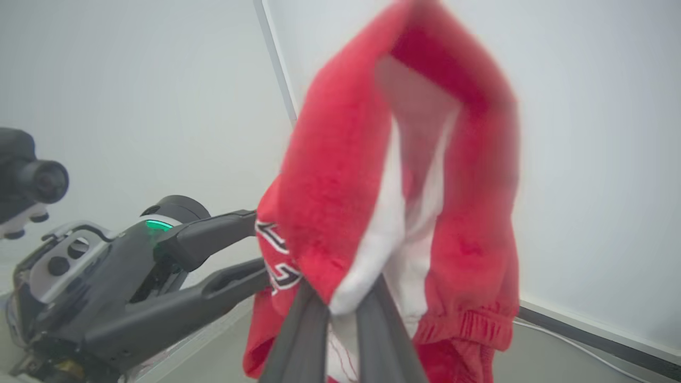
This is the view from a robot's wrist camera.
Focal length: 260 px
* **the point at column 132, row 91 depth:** 58.8 cm.
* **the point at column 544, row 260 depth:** 54.2 cm.
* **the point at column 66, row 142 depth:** 52.2 cm.
